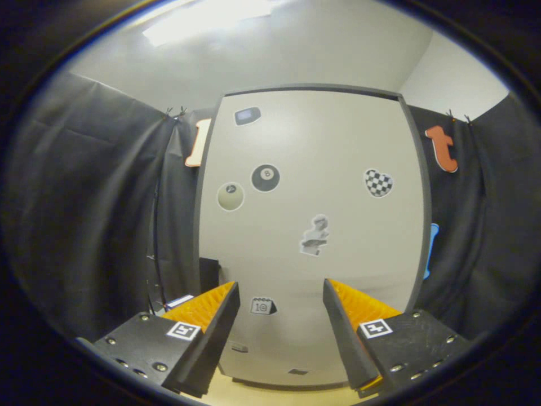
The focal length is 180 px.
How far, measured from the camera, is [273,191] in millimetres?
213

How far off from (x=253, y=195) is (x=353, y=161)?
128 mm

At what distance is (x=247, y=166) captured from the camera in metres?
0.226

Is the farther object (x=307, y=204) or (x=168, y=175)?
(x=168, y=175)

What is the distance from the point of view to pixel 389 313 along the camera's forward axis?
7.1cm

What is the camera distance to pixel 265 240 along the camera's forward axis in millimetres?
205

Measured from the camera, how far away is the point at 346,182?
7.74 inches

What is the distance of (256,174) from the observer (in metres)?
0.222

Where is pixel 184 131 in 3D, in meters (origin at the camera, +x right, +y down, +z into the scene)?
(-0.455, -0.433, 0.827)

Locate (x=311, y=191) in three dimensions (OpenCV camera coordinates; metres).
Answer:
(0.046, -0.015, 0.204)

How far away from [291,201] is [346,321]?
0.153m

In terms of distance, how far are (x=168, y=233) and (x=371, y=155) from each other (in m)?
0.852

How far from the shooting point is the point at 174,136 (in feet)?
2.725

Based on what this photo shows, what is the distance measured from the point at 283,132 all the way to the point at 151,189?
77.6cm

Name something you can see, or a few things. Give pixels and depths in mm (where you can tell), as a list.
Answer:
- calendar sticker (262, 306)
- checkered heart sticker (378, 182): 188 mm
- cabinet door (314, 237)
- pale ball sticker (230, 196): 224 mm
- eight-ball sticker (265, 177): 218 mm

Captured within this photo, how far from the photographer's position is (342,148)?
0.204 m

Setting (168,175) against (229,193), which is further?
(168,175)

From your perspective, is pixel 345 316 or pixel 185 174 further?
pixel 185 174
